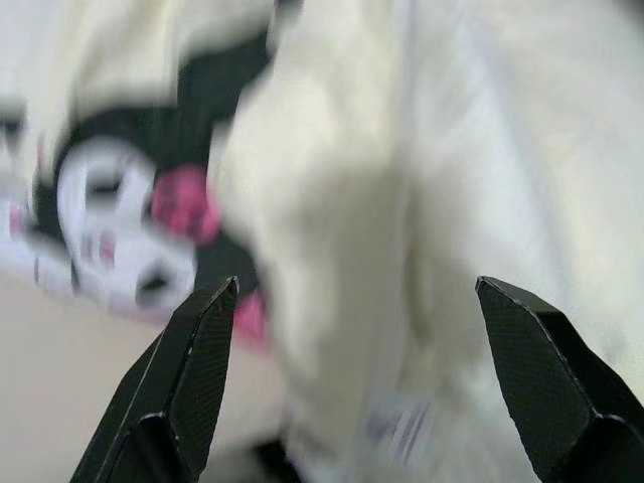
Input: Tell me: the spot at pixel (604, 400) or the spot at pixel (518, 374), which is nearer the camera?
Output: The spot at pixel (604, 400) is nearer the lens.
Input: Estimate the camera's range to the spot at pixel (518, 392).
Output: Maybe 3.6 inches.
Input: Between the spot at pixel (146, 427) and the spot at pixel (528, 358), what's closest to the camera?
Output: The spot at pixel (146, 427) is nearer.
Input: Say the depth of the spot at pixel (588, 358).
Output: The camera is 2.9 inches from the spot at pixel (588, 358).
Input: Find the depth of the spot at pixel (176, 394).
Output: It's about 2.7 inches away.
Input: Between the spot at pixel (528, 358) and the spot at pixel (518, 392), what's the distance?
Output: Somewhere around 0.4 inches.
